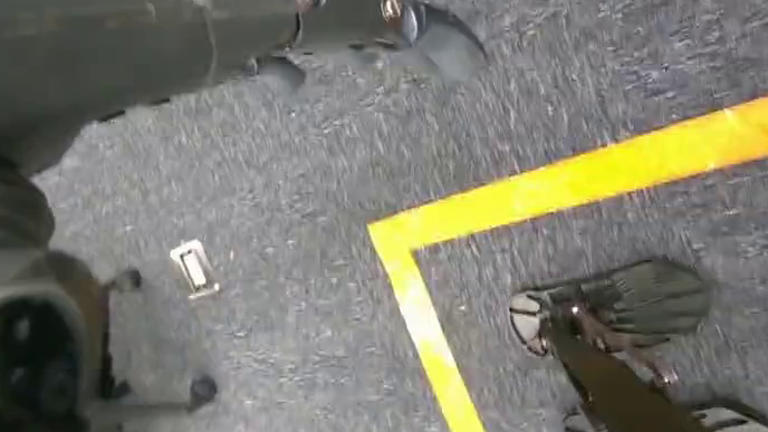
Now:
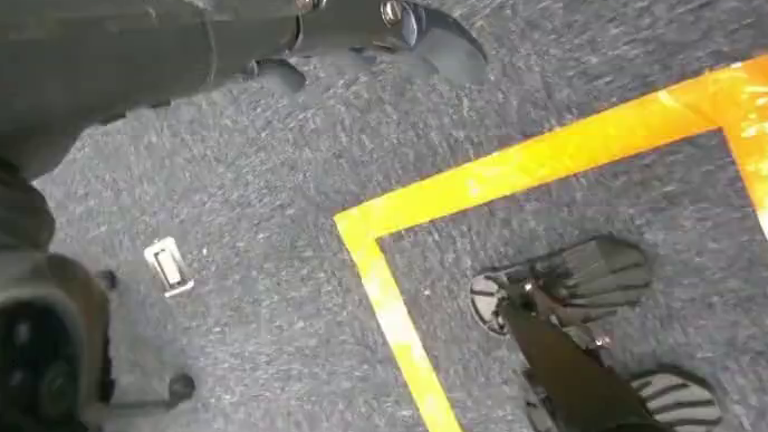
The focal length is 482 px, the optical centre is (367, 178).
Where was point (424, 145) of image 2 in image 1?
[466, 157]
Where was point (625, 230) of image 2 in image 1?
[681, 254]
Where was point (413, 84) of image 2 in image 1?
[457, 93]
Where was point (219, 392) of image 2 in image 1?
[241, 397]
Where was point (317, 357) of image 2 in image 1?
[344, 368]
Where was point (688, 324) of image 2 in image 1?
[747, 356]
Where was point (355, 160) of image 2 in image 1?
[392, 169]
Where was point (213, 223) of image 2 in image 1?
[242, 227]
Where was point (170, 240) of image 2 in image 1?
[196, 242]
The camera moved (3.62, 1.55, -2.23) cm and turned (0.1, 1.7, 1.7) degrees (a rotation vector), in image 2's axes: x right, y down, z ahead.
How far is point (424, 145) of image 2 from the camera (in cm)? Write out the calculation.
Same point in image 1: (466, 157)
Lens distortion: small
With the camera's turn undone = (466, 157) rotated by (-0.1, -1.7, -1.7) degrees = (451, 155)
Disparity in x = 451 - 424 = 27 px
Pixels from centre = 451 - 367 = 84 px
Depth = (focal length * move right - pixels from centre * move ahead) / disparity = (482 * 3.62 - 84 * (-2.23)) / 27 = (1744.84 - (-187.32)) / 27 = 1932.16 / 27 = 71.6 cm
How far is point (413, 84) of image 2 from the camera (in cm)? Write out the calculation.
Same point in image 1: (457, 93)
Lens distortion: small
With the camera's turn undone = (457, 93) rotated by (-0.1, -1.7, -1.7) degrees = (440, 92)
Disparity in x = 440 - 413 = 27 px
Pixels from centre = 440 - 367 = 73 px
Depth = (focal length * move right - pixels from centre * move ahead) / disparity = (482 * 3.62 - 73 * (-2.23)) / 27 = (1744.84 - (-162.79)) / 27 = 1907.63 / 27 = 70.7 cm
